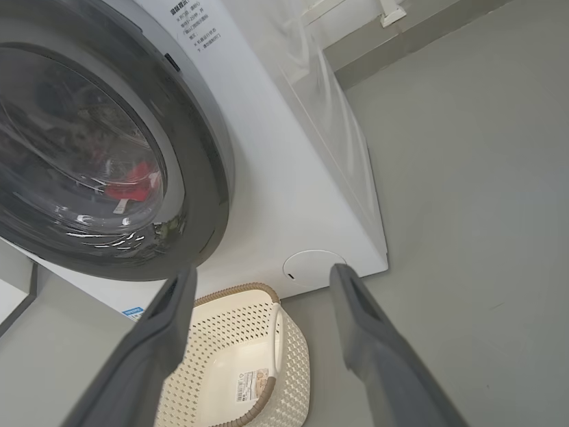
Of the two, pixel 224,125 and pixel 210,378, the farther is pixel 210,378.
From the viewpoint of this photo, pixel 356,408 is 18 in away.
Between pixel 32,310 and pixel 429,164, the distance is 66 in.
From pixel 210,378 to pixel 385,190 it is 20 in.
